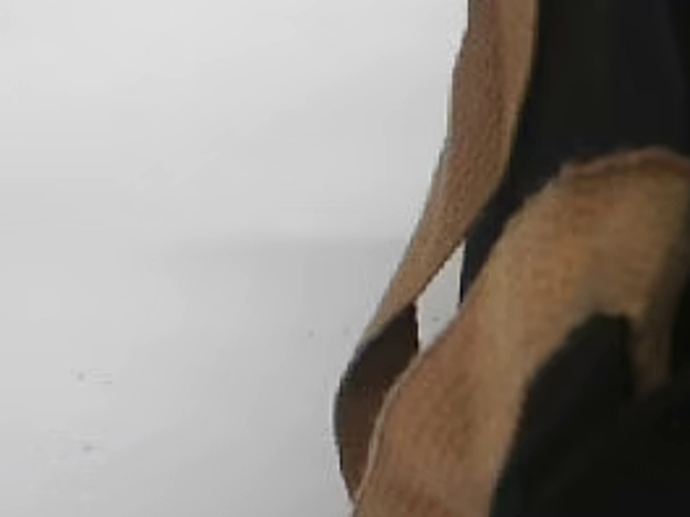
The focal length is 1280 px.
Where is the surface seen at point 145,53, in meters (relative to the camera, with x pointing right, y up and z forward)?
(-0.072, 0.075, 0.485)

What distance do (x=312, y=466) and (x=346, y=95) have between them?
0.150 meters

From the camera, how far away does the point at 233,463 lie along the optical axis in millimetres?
342

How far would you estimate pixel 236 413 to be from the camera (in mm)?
354

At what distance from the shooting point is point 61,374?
1.252 feet

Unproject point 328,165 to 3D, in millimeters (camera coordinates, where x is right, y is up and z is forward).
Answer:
(-5, 30, 415)

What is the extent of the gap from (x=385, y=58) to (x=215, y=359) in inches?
5.23

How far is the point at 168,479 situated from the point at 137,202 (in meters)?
0.114

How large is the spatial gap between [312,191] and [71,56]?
137 millimetres

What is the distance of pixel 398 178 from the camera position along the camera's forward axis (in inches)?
15.79

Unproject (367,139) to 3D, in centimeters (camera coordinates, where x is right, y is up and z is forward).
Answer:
(0.7, 3.8, 41.9)

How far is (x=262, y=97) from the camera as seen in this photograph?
1.470 feet

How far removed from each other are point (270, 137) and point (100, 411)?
11.4 cm

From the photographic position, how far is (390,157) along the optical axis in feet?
1.343

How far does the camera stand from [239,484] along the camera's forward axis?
33.7 centimetres

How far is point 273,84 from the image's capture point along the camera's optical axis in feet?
1.480

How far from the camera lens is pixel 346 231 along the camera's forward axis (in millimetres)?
392
